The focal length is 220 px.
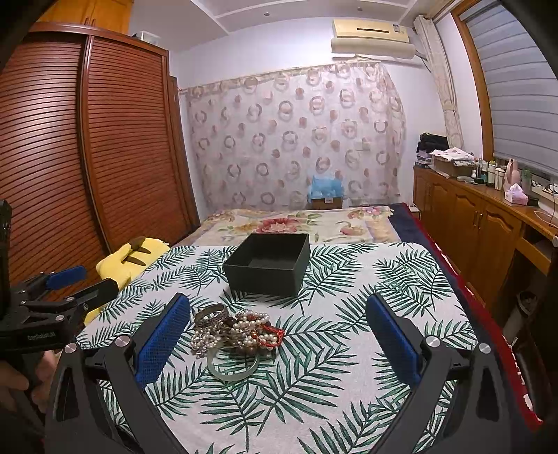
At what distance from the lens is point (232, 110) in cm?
197.7

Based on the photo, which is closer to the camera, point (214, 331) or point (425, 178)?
point (214, 331)

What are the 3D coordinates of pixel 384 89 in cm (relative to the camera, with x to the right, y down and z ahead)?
(106.9, -147.5, 159.6)

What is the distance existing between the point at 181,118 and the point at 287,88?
1271 mm

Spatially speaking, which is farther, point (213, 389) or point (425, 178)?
point (425, 178)

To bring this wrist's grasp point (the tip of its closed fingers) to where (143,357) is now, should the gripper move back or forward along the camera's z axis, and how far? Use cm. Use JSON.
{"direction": "back", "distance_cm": 6.7}

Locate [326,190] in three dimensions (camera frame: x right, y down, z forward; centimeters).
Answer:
(48.5, -45.1, 209.5)

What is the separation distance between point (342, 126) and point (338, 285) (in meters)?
2.002

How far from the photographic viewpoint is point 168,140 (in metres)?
1.221

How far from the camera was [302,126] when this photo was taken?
1.961 metres

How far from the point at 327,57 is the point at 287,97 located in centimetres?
63.9

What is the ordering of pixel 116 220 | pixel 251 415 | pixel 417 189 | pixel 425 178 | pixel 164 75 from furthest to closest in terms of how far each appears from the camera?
pixel 417 189 > pixel 425 178 > pixel 164 75 > pixel 116 220 > pixel 251 415

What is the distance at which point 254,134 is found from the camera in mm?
2059

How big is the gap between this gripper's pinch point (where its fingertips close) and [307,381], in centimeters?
15.3

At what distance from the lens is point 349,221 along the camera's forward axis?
4.308 ft

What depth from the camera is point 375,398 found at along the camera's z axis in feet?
0.537

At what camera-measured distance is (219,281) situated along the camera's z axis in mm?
415

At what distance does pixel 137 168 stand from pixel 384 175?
213.5 cm

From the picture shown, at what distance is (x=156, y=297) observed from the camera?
0.380m

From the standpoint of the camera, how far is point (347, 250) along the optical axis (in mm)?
449

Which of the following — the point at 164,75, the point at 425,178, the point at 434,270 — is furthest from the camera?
the point at 425,178

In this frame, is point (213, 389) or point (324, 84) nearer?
point (213, 389)

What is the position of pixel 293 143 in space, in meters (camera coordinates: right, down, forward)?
(0.157, -0.940, 2.047)

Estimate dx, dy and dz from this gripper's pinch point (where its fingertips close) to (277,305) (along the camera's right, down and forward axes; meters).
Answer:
(-0.003, 0.075, 0.203)

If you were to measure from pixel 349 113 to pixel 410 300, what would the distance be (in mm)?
2075

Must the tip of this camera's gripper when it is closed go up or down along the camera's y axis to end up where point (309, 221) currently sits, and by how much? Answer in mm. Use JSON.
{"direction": "up", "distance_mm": 130}

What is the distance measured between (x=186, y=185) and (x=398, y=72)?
7.709ft
